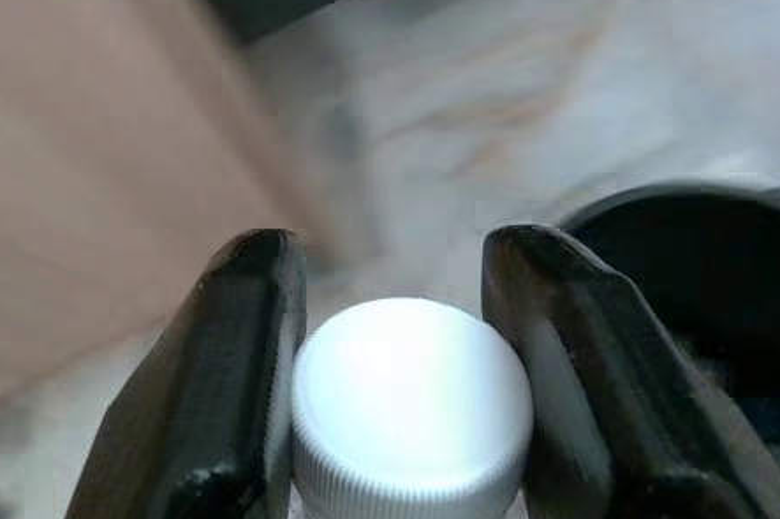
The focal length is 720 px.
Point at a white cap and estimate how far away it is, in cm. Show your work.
Pixel: (411, 393)
Edge pixels: (294, 432), (529, 432)
Size in pixels = 529 - 294 = 235 px
Physical size ≈ 2.4 cm
Depth = focal length × physical size / size in pixels = 720 × 2.4 / 235 = 7.4 cm
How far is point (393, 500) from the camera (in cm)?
6.9
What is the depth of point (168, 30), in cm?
40.8
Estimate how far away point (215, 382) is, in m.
0.062
